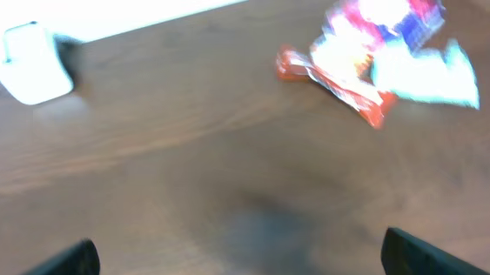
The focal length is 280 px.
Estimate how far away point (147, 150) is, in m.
0.40
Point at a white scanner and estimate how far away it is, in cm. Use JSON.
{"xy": [32, 75], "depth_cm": 45.1}
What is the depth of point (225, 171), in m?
0.36
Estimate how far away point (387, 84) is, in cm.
37.8
